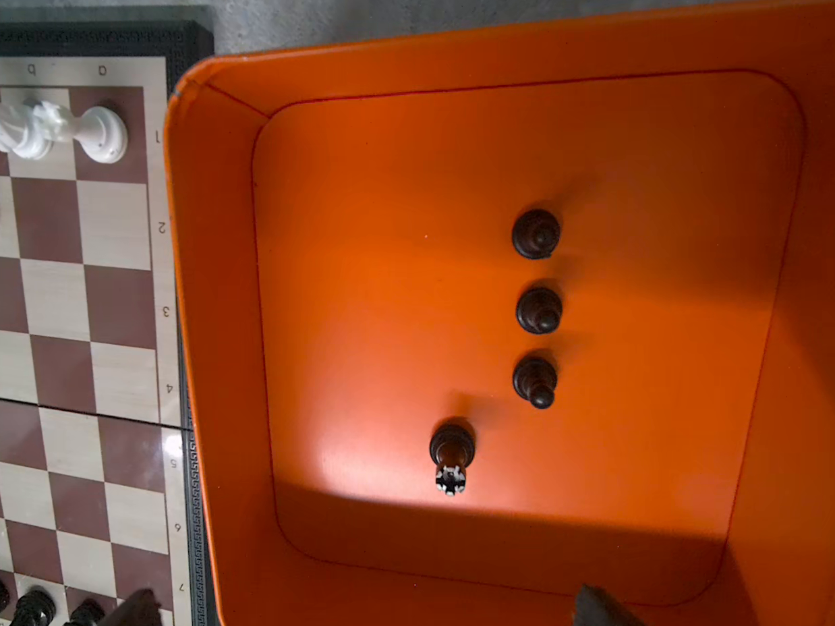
**Question:** Does shifting the orange tray at (749, 150) leftward increase its distance from the gripper? Answer yes or no.
**Answer:** No

**Question:** In which vertical direction within the image would the gripper move away from the orange tray at (749, 150)?
**Answer:** Down

